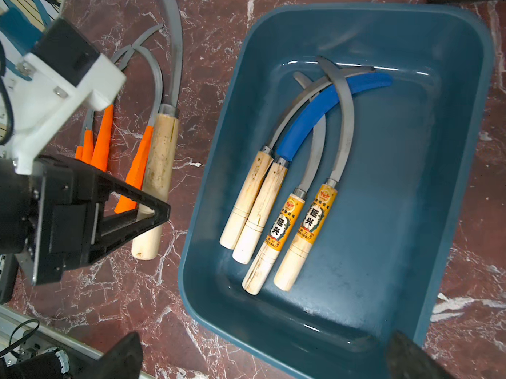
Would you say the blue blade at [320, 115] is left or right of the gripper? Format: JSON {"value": "right"}
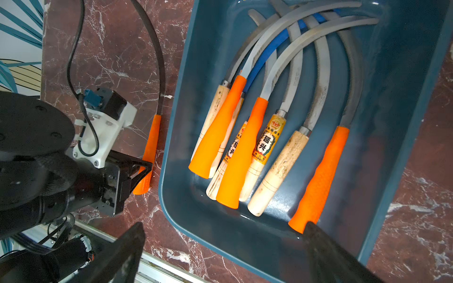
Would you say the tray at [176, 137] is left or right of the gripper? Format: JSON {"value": "left"}
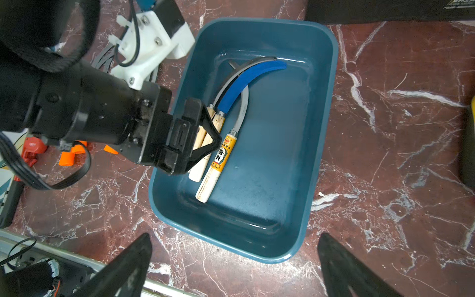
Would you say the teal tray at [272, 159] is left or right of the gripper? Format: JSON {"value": "right"}
